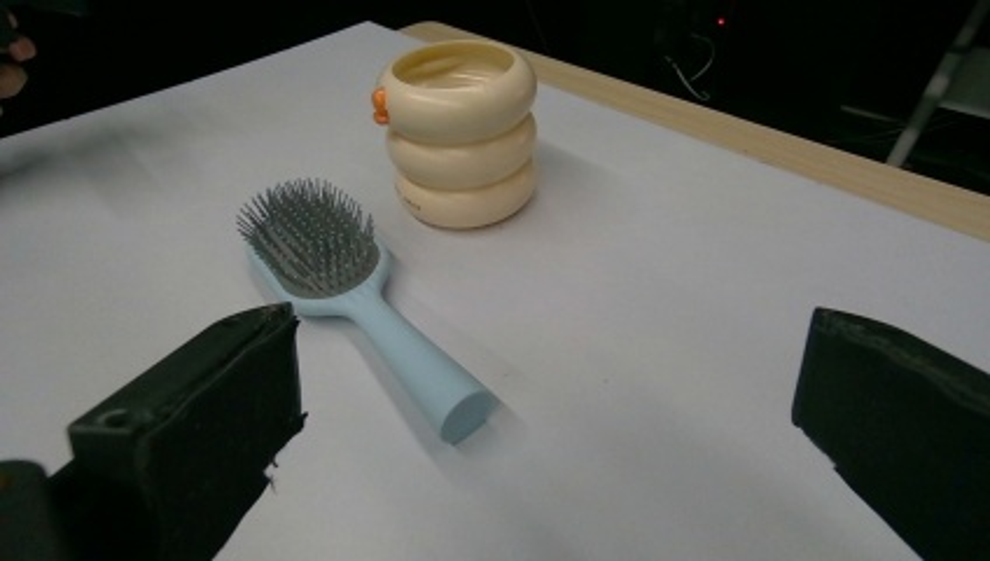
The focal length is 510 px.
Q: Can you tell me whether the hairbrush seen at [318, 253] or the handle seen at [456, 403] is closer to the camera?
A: the handle
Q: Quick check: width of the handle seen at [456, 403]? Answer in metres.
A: approx. 0.025 metres
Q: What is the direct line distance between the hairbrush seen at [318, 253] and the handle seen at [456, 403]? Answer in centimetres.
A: approx. 14.2 centimetres
